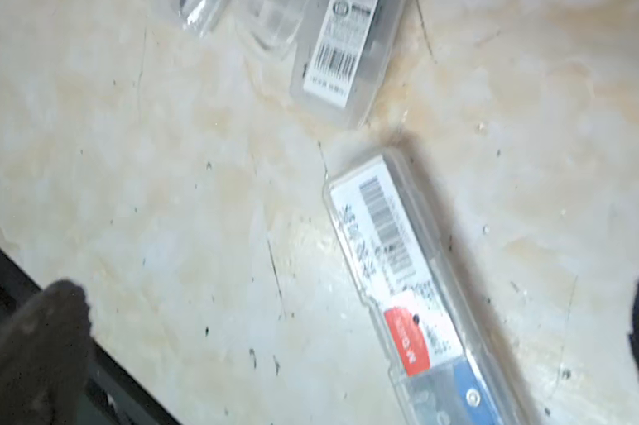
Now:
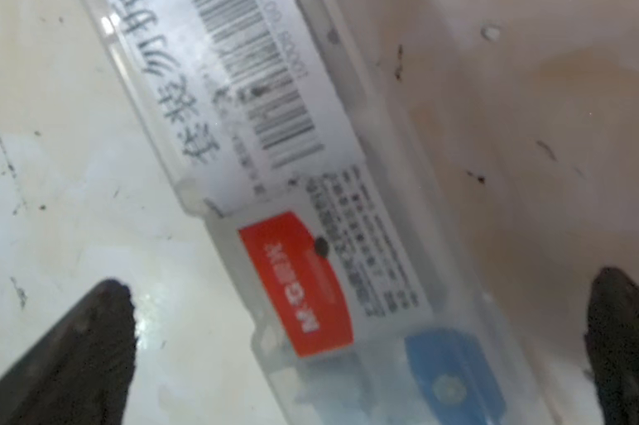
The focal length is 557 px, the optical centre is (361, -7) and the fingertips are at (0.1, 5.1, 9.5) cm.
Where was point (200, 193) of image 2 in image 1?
[368, 293]
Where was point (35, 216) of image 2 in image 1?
[288, 319]
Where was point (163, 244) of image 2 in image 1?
[347, 335]
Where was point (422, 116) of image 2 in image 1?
[460, 268]
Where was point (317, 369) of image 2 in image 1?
[415, 386]
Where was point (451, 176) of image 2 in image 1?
[472, 296]
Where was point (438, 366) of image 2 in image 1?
[468, 383]
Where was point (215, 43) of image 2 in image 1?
[376, 228]
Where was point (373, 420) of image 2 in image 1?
[441, 415]
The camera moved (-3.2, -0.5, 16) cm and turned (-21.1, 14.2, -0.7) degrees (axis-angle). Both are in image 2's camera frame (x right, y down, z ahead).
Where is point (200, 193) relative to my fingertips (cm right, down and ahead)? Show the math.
Match in image 1: (368, 293)
Lens distortion: small, but non-square pixels can throw off triangulation
Depth ≈ 9.3 cm
Right of the camera ≈ -2.7 cm
Down from the camera ≈ 3.1 cm
From the fingertips = (right, down, depth) − fingertips = (-2.7, 3.1, 9.3) − (0.1, 5.1, 9.5) = (-2.8, -2.0, -0.2) cm
Is that point where the fingertips would close? no
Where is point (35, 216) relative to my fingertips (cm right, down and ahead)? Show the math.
Match in image 1: (288, 319)
Lens distortion: small, but non-square pixels can throw off triangulation
Depth ≈ 12.7 cm
Right of the camera ≈ -7.4 cm
Down from the camera ≈ 4.8 cm
From the fingertips = (right, down, depth) − fingertips = (-7.4, 4.8, 12.7) − (0.1, 5.1, 9.5) = (-7.5, -0.3, 3.2) cm
Is that point where the fingertips would close? no
